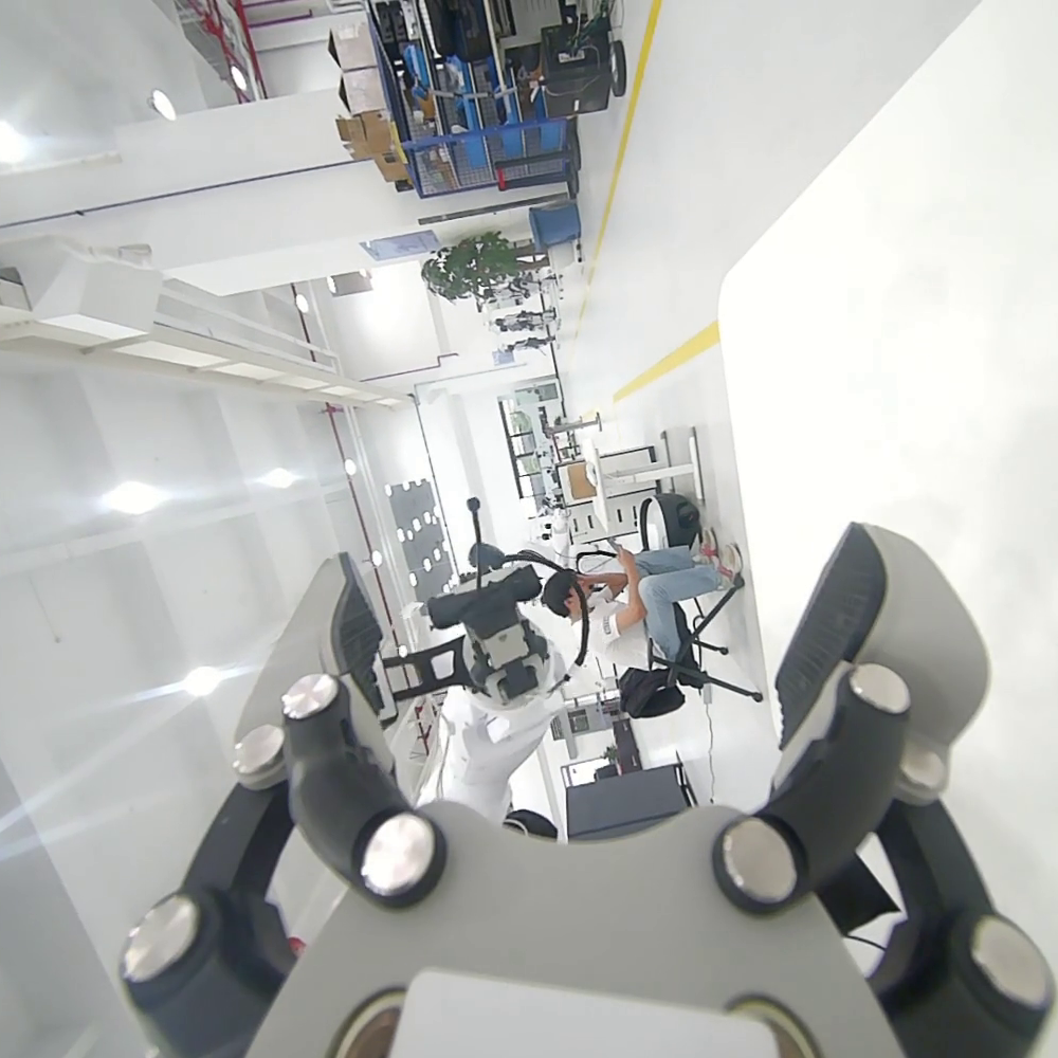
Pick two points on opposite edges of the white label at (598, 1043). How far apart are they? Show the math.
Physical span ≈ 3.6 cm
Opposite edges: (394, 1043), (774, 1043)
Span in pixels = 774 - 394 = 380 px
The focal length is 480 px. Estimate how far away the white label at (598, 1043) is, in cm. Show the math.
Depth = focal length × physical span / span in pixels = 480 × 3.6 / 380 = 4.5 cm
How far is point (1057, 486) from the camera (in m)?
0.21
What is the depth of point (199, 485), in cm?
472.0
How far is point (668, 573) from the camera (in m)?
2.50
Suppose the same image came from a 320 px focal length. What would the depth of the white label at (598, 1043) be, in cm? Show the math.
Depth = focal length × physical span / span in pixels = 320 × 3.6 / 380 = 3.0 cm
